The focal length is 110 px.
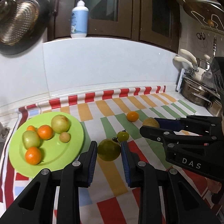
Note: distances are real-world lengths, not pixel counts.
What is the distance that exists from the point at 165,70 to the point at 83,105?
474 mm

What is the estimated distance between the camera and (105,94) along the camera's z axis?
0.42 m

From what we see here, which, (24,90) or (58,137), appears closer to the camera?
(58,137)

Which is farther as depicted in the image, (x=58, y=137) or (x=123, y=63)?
(x=123, y=63)

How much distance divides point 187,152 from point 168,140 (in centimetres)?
3.2

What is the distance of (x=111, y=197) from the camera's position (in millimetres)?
141

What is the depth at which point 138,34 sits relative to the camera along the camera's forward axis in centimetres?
40.5

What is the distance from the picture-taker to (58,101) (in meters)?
0.35

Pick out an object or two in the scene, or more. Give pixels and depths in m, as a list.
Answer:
- green tomato (109, 150): 0.115 m
- green plate (75, 138): 0.236 m

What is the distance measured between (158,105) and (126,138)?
0.848ft

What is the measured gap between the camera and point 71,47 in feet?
0.95

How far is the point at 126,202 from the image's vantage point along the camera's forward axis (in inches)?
5.21

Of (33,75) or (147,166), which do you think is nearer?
(147,166)

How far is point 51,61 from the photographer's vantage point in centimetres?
28.7

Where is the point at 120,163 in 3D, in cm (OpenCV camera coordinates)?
(1.9, 10.8, 20.4)

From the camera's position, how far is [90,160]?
0.265 ft

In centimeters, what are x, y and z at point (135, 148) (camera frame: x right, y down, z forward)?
(5.6, 8.7, 23.9)

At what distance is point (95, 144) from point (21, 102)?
39.1 centimetres
